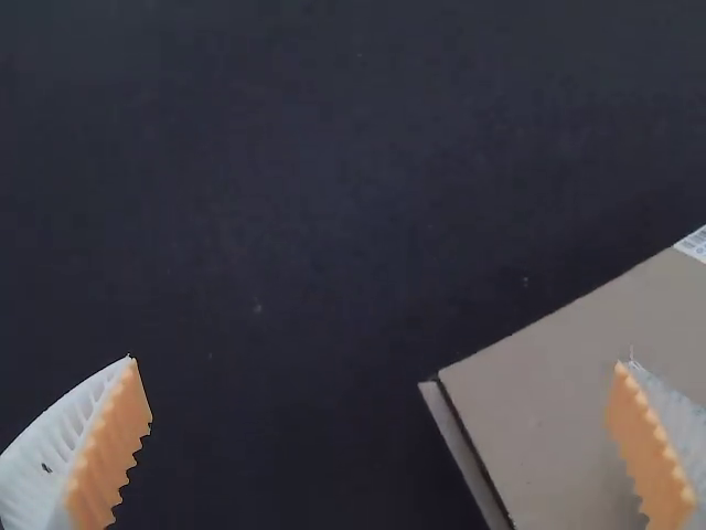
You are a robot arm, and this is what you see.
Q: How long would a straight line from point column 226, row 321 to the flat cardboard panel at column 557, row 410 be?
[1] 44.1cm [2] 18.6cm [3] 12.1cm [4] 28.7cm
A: [2]
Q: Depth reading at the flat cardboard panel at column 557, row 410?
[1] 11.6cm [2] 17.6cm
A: [2]
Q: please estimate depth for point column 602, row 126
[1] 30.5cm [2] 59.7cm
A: [1]
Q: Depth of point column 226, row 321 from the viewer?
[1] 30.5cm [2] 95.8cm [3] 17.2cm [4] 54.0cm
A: [1]
